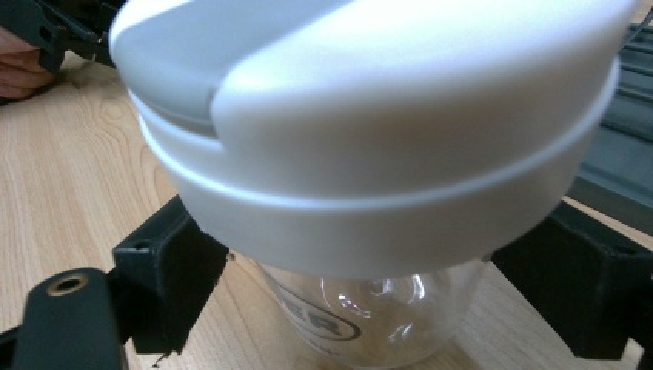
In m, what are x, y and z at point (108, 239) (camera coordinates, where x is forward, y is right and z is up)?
(0.172, -0.112, -0.028)

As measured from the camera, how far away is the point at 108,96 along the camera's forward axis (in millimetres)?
280

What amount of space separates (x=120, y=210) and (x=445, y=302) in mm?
172

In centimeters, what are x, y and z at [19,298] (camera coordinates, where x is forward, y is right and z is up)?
(15.2, -14.0, -5.2)

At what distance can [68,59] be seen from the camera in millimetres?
346

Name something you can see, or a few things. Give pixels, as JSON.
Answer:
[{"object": "cup", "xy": [370, 154]}]

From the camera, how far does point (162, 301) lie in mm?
64

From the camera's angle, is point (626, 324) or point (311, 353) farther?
point (311, 353)

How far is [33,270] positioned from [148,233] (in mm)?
149

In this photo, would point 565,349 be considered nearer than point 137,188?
Yes

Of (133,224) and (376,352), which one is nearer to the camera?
(376,352)

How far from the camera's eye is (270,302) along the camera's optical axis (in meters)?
0.138

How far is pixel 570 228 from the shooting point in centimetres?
6.8

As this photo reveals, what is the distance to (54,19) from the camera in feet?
0.800

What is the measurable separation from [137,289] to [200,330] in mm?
81

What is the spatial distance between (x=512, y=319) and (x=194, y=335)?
4.78 inches

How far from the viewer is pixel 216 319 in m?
0.136

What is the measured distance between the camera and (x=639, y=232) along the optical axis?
13.9 cm
